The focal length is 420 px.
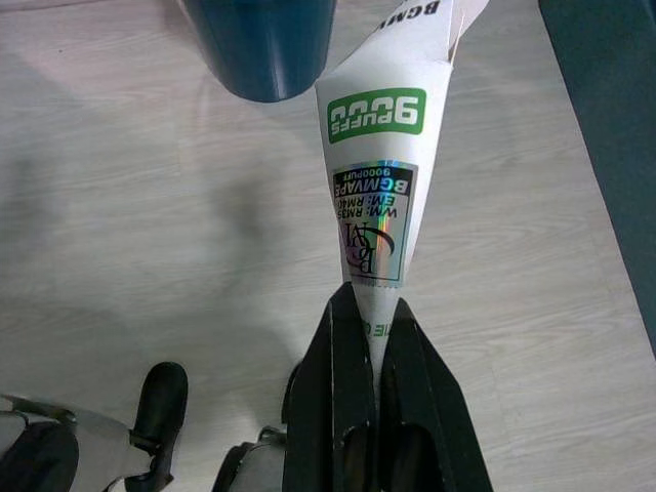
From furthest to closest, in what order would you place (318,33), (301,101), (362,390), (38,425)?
(301,101)
(318,33)
(38,425)
(362,390)

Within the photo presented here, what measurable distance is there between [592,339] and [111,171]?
0.866 m

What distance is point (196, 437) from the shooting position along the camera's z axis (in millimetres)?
648

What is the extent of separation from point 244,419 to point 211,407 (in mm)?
56

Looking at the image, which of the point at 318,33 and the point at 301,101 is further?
the point at 301,101

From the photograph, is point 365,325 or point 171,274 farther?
point 171,274

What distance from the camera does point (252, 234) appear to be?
71.7 cm

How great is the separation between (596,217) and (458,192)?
246 mm

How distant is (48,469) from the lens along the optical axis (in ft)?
1.059

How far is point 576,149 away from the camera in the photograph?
770mm

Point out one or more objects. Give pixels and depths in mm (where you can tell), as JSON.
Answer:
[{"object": "flattened white carton", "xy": [375, 164], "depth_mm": 70}, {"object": "bin", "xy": [261, 42]}]

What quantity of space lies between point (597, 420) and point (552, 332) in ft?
0.477

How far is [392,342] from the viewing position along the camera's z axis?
0.074m

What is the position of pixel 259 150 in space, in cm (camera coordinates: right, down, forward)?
(-12.4, -15.7, 74.6)

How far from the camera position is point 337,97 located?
7.6cm

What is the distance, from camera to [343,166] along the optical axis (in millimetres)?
75

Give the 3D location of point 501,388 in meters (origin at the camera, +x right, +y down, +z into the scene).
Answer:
(0.271, 0.237, 0.654)

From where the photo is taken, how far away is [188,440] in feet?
2.120
